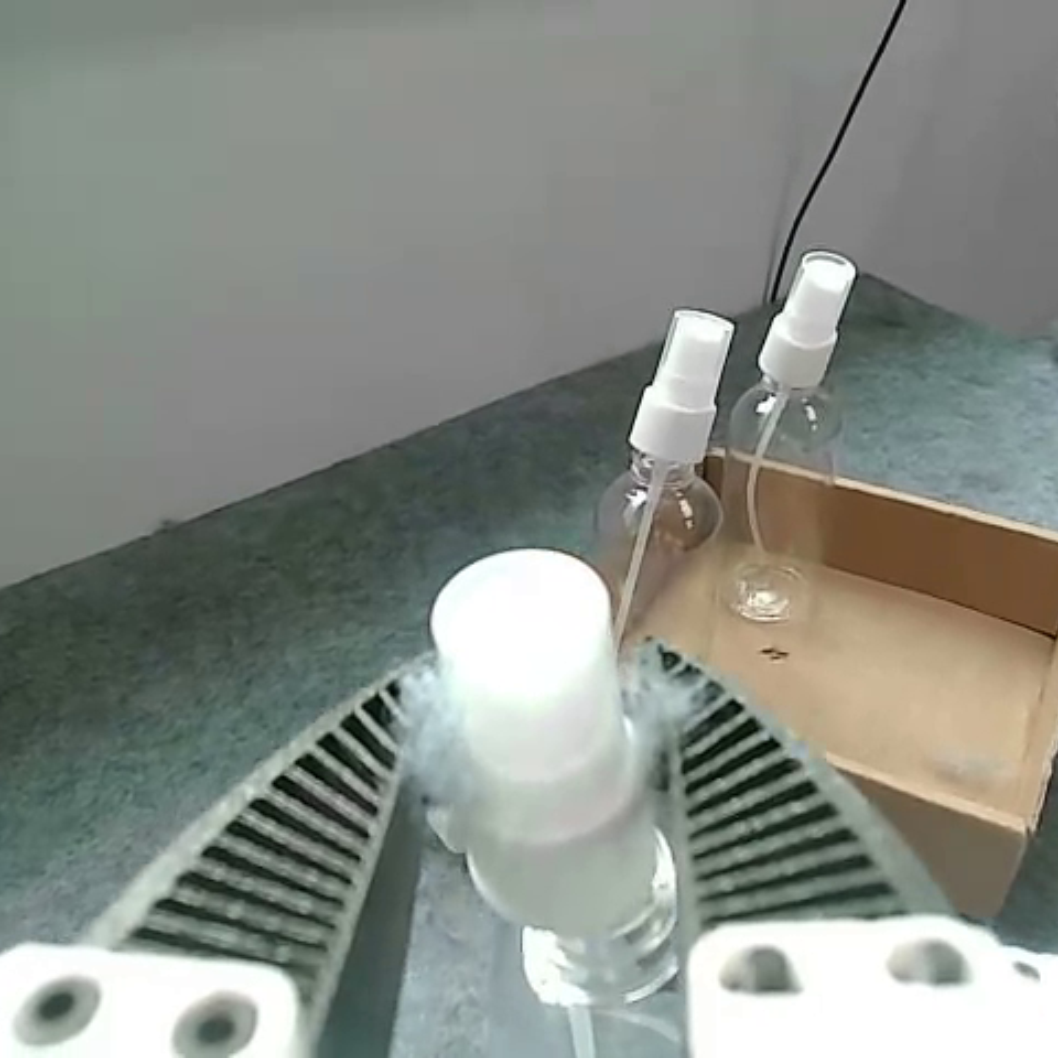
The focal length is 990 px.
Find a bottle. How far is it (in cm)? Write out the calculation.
Pixel: (785, 424)
Edges: (728, 429), (835, 442)
Span in pixels = sqrt((835 - 728)^2 + (442 - 429)^2) = 108 px
Actual span: about 3.9 cm
Depth = focal length * actual span / span in pixels = 990 * 3.9 / 108 = 35.8 cm
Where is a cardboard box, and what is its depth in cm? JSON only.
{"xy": [929, 673], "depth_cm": 37.7}
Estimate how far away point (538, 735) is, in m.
0.102
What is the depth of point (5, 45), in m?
0.350
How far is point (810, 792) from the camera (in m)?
0.093
